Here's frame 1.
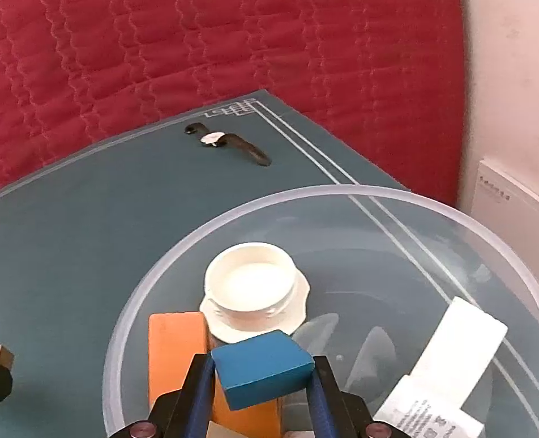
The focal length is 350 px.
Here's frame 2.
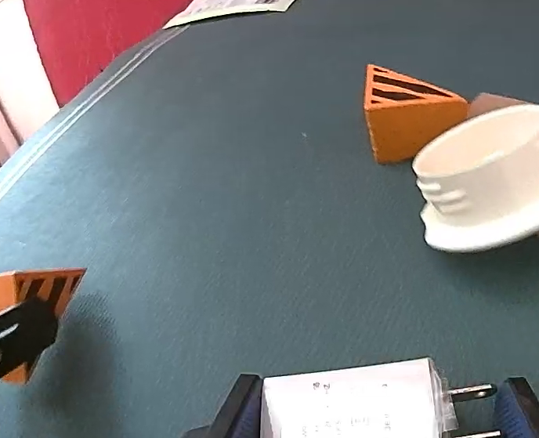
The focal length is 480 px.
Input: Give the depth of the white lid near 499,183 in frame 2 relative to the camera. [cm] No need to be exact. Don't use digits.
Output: thirteen centimetres
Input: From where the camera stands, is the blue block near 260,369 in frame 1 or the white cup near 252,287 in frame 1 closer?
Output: the blue block
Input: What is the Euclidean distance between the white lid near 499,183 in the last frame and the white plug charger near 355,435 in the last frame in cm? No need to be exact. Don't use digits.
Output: nine centimetres
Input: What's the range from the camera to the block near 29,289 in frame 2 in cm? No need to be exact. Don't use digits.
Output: seventeen centimetres
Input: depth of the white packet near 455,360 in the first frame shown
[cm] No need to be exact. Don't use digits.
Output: thirteen centimetres
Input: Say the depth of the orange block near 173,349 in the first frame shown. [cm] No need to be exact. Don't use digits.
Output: fifteen centimetres
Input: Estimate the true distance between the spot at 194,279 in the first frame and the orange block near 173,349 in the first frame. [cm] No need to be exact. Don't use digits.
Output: six centimetres
